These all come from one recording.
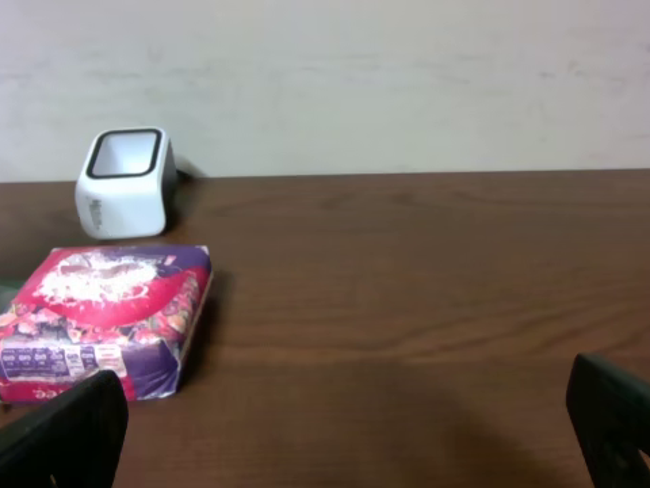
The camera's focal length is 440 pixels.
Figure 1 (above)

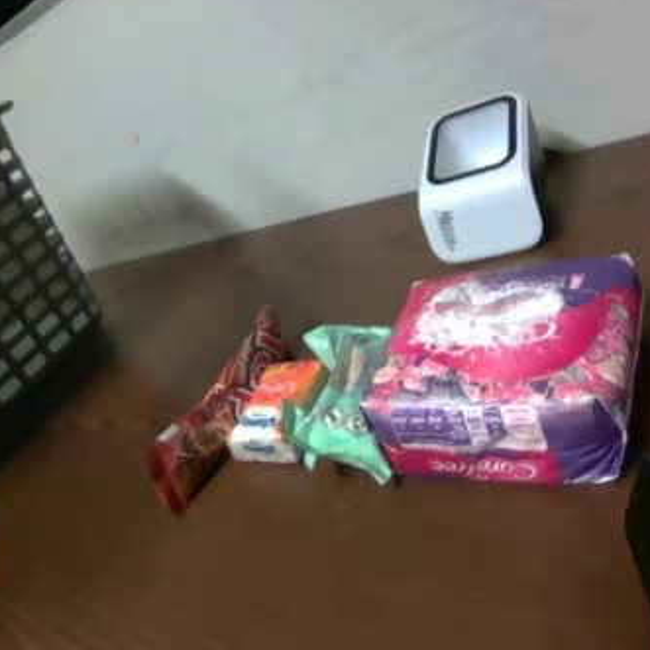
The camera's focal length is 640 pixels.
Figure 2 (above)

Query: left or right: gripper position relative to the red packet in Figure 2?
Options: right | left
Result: right
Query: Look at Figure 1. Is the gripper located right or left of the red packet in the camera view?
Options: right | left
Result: right
